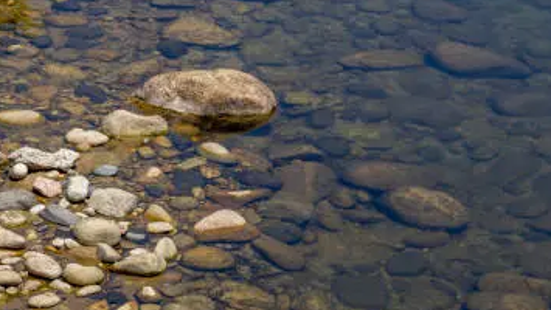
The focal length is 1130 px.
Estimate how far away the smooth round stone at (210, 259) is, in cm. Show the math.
Edge pixels: (181, 256), (235, 261)
Real size ≈ 38.5 cm
Size in the image = √((235 - 181)² + (261 - 256)²) = 54 px
Depth = focal length × real size / size in the image = 1130 × 38.5 / 54 = 805.6 cm
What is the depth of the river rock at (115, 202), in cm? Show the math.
Edge pixels: (90, 194), (134, 209)
Real size ≈ 33.8 cm
Size in the image = √((134 - 90)² + (209 - 194)²) = 46 px
Depth = focal length × real size / size in the image = 1130 × 33.8 / 46 = 830.3 cm
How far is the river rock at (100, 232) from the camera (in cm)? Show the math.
Edge pixels: (72, 231), (122, 231)
Real size ≈ 35.4 cm
Size in the image = 122 - 72 = 50 px
Depth = focal length × real size / size in the image = 1130 × 35.4 / 50 = 800.0 cm
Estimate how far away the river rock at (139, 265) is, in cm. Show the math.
Edge pixels: (114, 263), (165, 269)
Real size ≈ 35.6 cm
Size in the image = √((165 - 114)² + (269 - 263)²) = 51 px
Depth = focal length × real size / size in the image = 1130 × 35.6 / 51 = 788.8 cm
